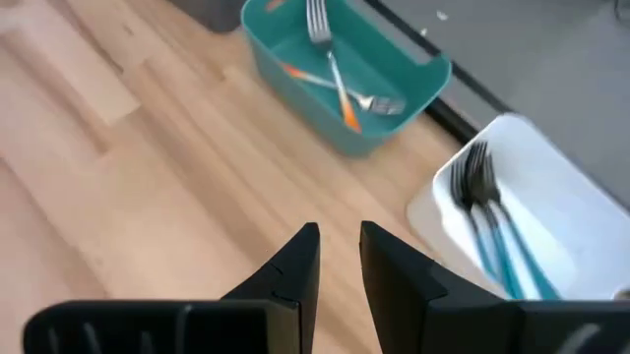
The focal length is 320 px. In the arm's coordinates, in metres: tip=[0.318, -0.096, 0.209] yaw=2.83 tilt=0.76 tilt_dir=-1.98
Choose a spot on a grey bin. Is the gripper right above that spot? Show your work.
Grey bin: at (213, 18)
Spot straight below the gripper: (302, 284)
Gap right in the image ≈ -0.119 m
Gap up in the image ≈ 0.320 m
Image right, in the arm's axes = (cos(yaw), sin(yaw)) = (cos(2.83), sin(2.83)) = (-0.952, 0.307)
Image up, in the arm's axes = (-sin(yaw), cos(yaw)) = (-0.307, -0.952)
Move = gap right * image right + gap up * image up = -0.119 * (-0.952, 0.307) + 0.320 * (-0.307, -0.952) = (0.015, -0.341) m
Goal = tip + move = (0.318, -0.096) + (0.015, -0.341) = (0.333, -0.437) m
Distance to move = sqrt(0.015^2 + (-0.341)^2) = 0.341 m
Lined up (within 0.02 m)? 0.341 >= 0.02, so no
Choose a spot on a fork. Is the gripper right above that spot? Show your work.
Fork: at (320, 34)
Spot straight below the gripper: (302, 284)
Gap right in the image ≈ 0.017 m
Gap up in the image ≈ 0.288 m
Image right, in the arm's axes = (cos(yaw), sin(yaw)) = (cos(2.83), sin(2.83)) = (-0.952, 0.307)
Image up, in the arm's axes = (-sin(yaw), cos(yaw)) = (-0.307, -0.952)
Move = gap right * image right + gap up * image up = 0.017 * (-0.952, 0.307) + 0.288 * (-0.307, -0.952) = (-0.105, -0.269) m
Goal = tip + move = (0.318, -0.096) + (-0.105, -0.269) = (0.213, -0.365) m
Distance to move = sqrt((-0.105)^2 + (-0.269)^2) = 0.289 m
Lined up (within 0.02 m)? 0.289 >= 0.02, so no
